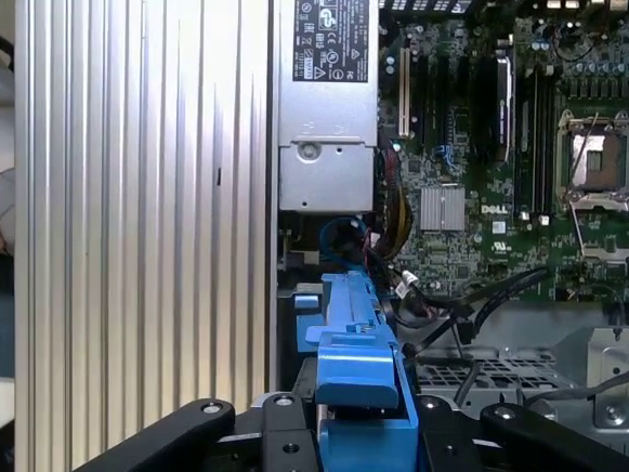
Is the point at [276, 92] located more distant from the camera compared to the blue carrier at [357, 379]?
Yes.
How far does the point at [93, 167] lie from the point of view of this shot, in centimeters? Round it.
About 45 cm from the camera.
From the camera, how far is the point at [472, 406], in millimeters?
355 mm, roughly.
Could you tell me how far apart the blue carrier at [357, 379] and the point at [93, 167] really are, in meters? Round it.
Close to 0.44 m.
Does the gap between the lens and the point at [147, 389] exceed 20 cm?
Yes.
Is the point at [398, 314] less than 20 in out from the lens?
Yes.
